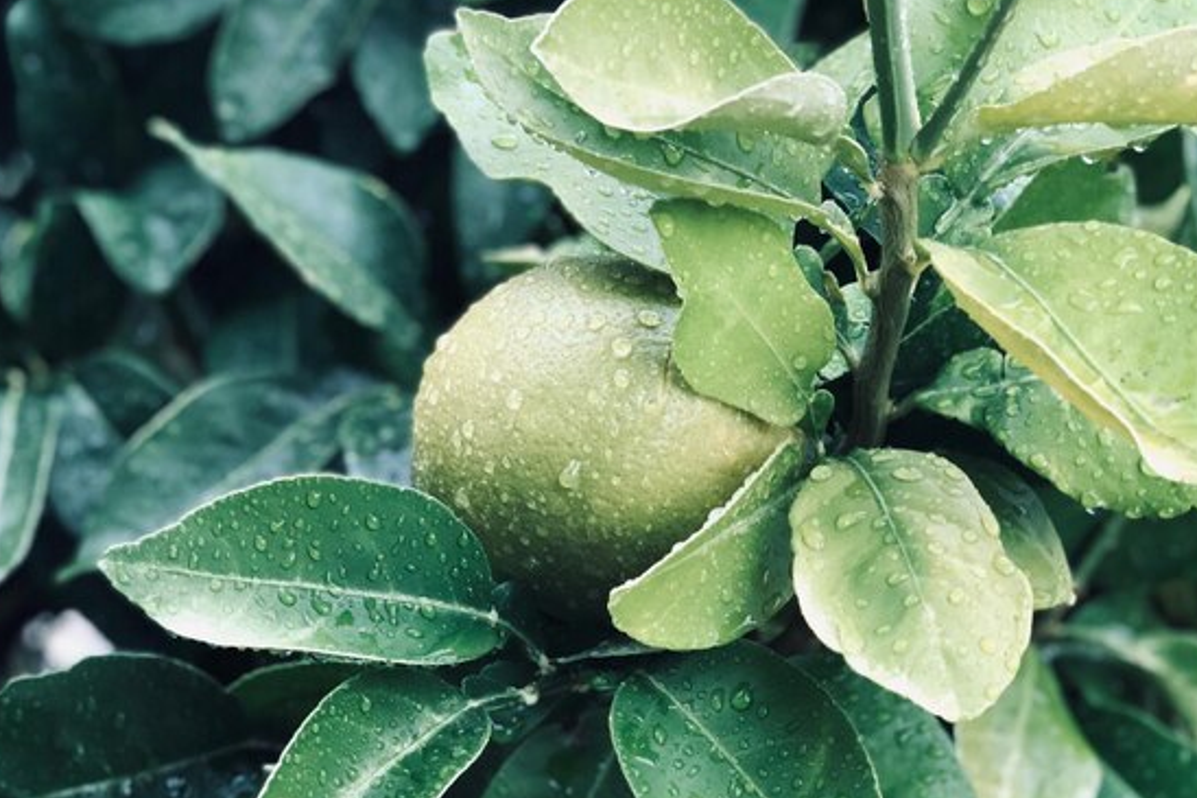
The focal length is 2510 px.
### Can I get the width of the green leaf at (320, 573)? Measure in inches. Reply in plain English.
About 1.3 inches, judging by the image.

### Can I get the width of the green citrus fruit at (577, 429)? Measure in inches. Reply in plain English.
About 2.2 inches, judging by the image.

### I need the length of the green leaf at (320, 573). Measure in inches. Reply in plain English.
It's 2.8 inches long.

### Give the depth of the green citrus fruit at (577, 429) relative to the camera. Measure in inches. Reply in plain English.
Somewhere near 17.4 inches.

